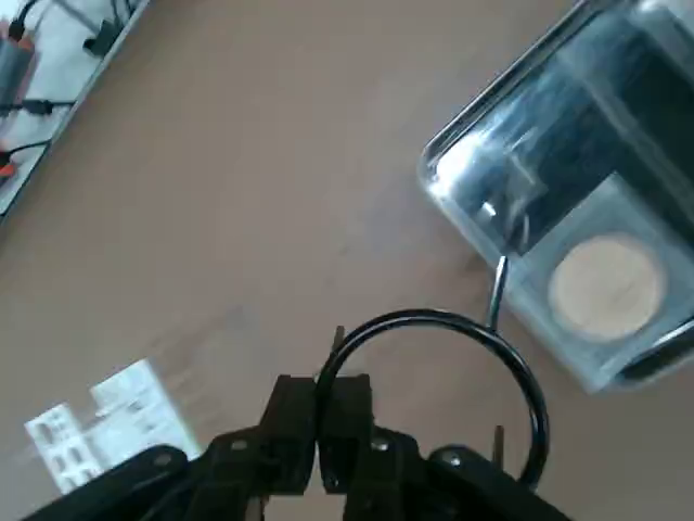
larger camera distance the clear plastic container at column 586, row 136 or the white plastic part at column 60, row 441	The white plastic part.
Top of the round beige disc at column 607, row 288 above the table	1.8 cm.
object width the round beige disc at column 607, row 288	8.4 cm.
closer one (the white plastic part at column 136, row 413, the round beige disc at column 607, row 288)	The round beige disc.
